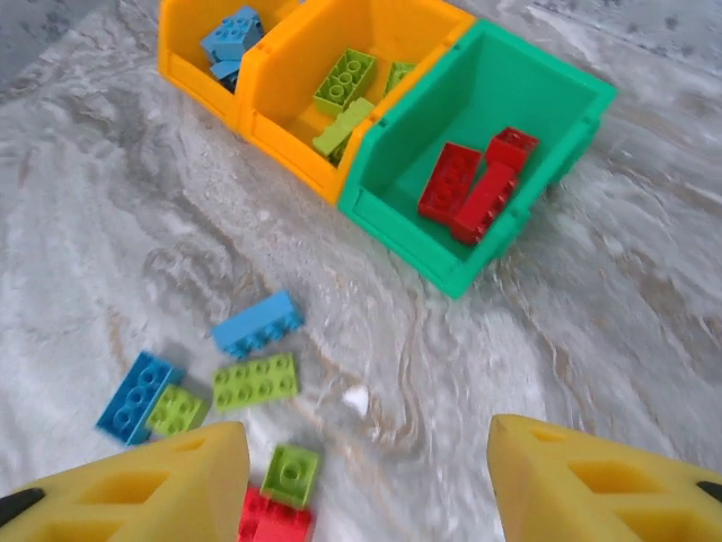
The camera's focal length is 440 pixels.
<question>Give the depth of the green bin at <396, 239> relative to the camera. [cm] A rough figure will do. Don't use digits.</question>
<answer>Thirty-three centimetres</answer>
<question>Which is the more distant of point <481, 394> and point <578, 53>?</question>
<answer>Point <578, 53></answer>
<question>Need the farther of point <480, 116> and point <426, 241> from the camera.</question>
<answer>Point <480, 116></answer>
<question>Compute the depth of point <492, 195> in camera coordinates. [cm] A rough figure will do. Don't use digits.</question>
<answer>Thirty-four centimetres</answer>
